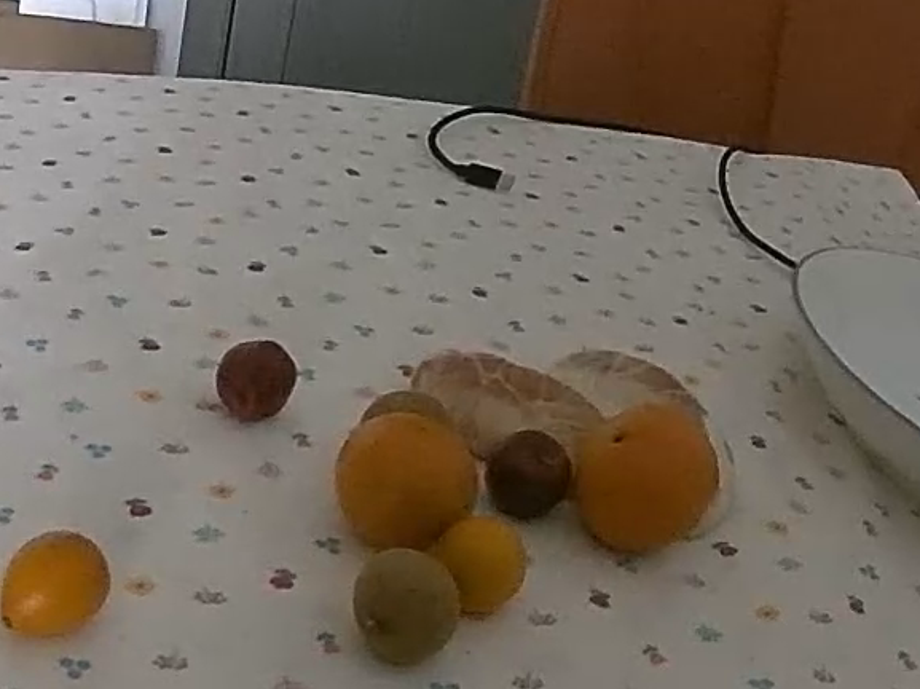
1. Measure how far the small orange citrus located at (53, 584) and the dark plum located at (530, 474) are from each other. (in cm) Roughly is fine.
14 cm.
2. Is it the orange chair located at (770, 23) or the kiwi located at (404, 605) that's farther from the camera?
The orange chair.
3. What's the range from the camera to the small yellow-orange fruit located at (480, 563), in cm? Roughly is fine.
29 cm.
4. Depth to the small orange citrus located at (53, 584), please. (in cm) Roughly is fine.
27 cm.
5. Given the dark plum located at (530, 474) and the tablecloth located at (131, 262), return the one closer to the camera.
The dark plum.
